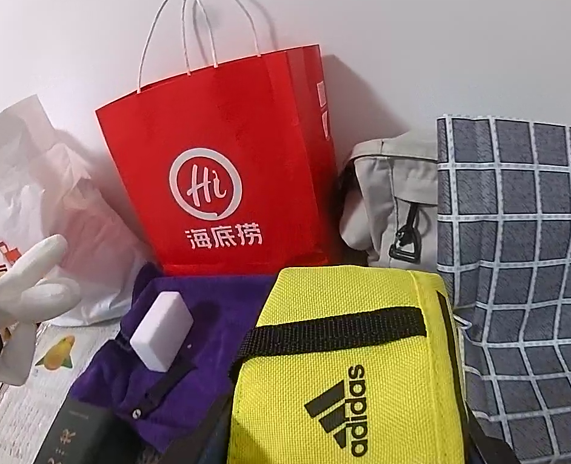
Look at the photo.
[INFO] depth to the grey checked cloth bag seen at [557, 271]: 27.1 centimeters
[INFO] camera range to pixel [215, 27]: 40.7 centimeters
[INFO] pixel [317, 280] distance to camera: 12.1 centimeters
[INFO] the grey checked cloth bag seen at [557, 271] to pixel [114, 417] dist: 42.4 centimeters
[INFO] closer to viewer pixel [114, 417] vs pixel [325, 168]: pixel [114, 417]
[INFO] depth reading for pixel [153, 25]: 41.5 centimeters
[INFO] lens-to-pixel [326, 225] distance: 40.2 centimeters
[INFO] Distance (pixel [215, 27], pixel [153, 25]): 8.9 centimeters
